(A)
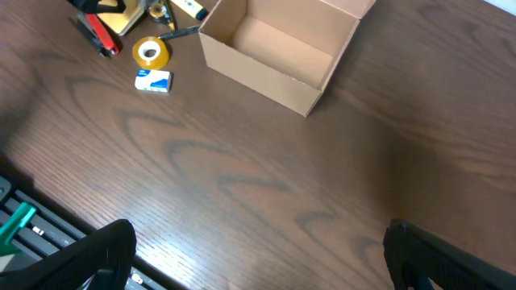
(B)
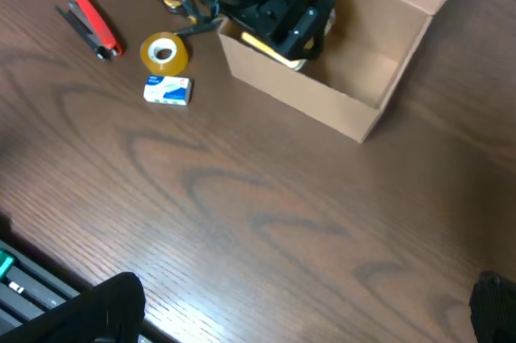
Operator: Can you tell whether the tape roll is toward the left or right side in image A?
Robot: left
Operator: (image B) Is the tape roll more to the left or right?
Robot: left
